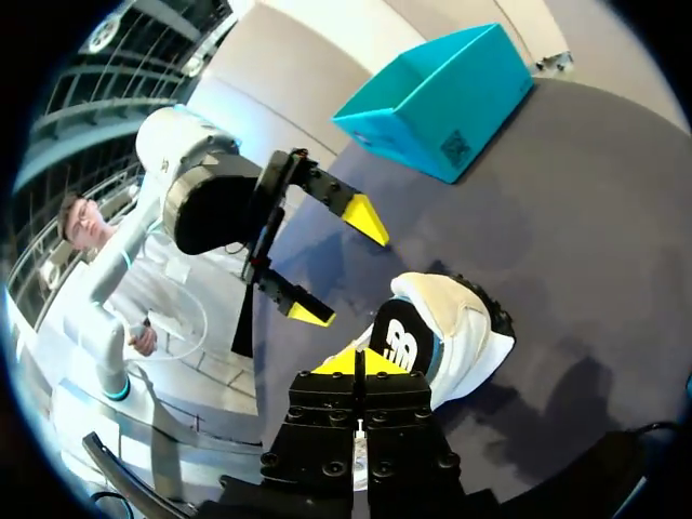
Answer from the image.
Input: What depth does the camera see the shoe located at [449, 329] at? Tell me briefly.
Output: Maybe 121mm.
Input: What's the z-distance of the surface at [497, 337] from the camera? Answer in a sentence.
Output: I'd say 153mm.
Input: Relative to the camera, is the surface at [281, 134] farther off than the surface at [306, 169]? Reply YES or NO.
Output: YES
